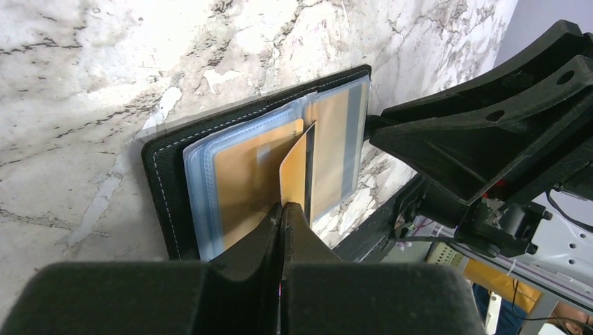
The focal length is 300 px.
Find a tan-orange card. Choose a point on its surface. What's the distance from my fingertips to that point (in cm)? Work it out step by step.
Where the fingertips would meet: at (284, 209), depth: about 14.9 cm
Tan-orange card: at (247, 163), depth: about 13.7 cm
Forward = object depth - fingertip depth = 13.7 - 14.9 = -1.2 cm
Right of the fingertips: about -1.6 cm
Down from the fingertips: about -2.2 cm
Straight-line distance = sqrt(forward^2 + right^2 + down^2) = sqrt((-1.2)^2 + (-1.6)^2 + (-2.2)^2) = 3.0 cm
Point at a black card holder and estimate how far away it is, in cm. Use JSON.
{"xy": [163, 149], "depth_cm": 10.6}
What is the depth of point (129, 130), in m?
0.100
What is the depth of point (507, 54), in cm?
57.0
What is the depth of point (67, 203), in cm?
9.4
